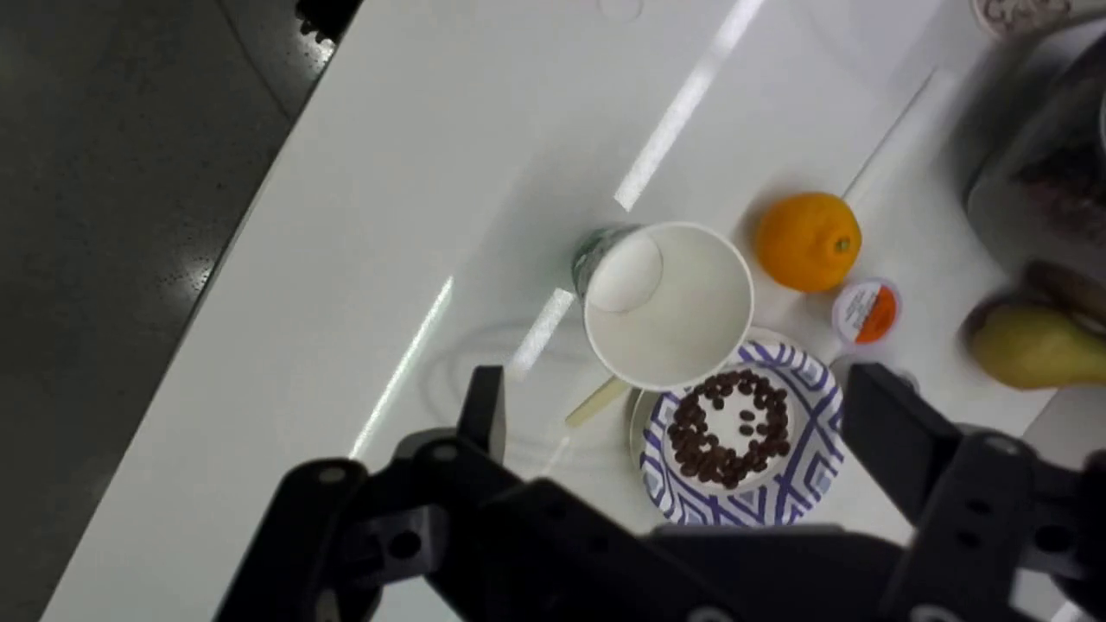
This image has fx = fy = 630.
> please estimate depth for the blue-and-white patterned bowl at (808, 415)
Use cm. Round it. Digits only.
46
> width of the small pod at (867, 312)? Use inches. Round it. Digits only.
2
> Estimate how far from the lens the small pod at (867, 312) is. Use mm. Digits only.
407
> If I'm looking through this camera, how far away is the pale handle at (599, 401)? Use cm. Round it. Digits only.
45
